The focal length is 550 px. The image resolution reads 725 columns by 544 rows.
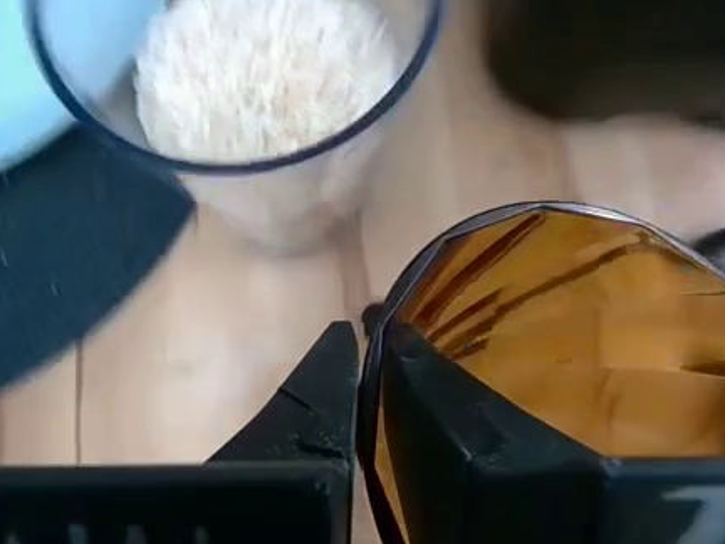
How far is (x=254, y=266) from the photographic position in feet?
0.810

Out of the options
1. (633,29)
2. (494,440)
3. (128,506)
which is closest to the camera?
(128,506)

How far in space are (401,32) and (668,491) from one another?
0.127 meters

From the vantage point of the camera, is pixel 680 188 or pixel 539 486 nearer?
pixel 539 486

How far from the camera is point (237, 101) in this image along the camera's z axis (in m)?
0.141

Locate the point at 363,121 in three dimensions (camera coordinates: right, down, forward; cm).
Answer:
(0.0, -3.0, 11.0)

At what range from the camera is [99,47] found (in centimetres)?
12.6

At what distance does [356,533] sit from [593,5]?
0.709 feet

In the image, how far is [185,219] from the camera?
0.247 meters

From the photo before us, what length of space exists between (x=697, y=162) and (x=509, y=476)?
0.857 ft

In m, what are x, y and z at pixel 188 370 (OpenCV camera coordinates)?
(-0.076, 0.043, 0.238)

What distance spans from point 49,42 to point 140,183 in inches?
5.86

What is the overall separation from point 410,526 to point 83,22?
125 mm

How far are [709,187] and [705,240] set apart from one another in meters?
0.028

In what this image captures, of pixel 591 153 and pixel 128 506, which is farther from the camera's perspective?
pixel 591 153

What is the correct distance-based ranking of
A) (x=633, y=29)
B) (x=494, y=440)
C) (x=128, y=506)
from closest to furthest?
1. (x=128, y=506)
2. (x=494, y=440)
3. (x=633, y=29)

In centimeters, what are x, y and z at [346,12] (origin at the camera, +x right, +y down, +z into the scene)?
(-0.4, -7.0, 14.7)

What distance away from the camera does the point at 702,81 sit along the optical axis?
22.5cm

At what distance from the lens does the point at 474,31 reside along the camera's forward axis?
0.270 m

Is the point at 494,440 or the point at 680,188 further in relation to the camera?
the point at 680,188

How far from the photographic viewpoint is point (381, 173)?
25.6cm

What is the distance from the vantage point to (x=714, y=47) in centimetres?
20.2

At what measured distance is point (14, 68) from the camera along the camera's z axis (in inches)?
9.91
